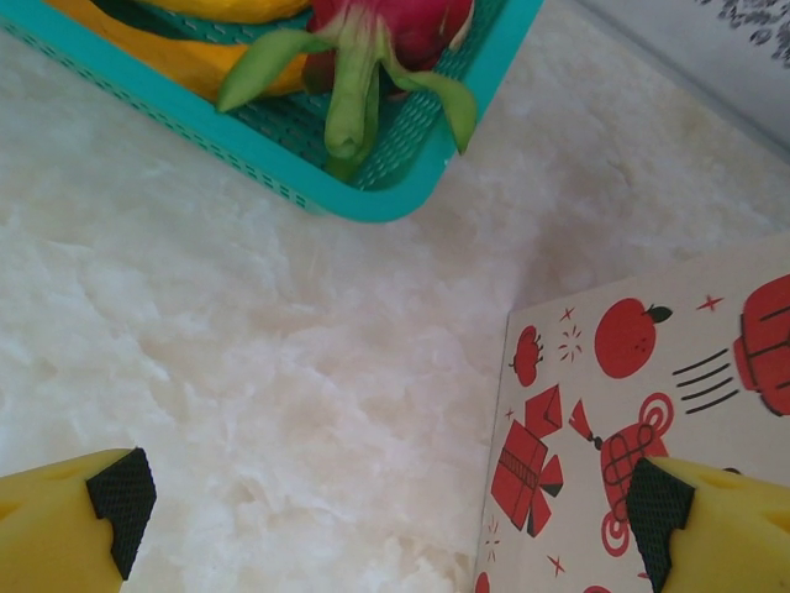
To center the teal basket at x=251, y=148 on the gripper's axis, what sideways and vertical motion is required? Left 5.6 centimetres and up 4.1 centimetres
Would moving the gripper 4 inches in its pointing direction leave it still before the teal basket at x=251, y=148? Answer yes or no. Yes
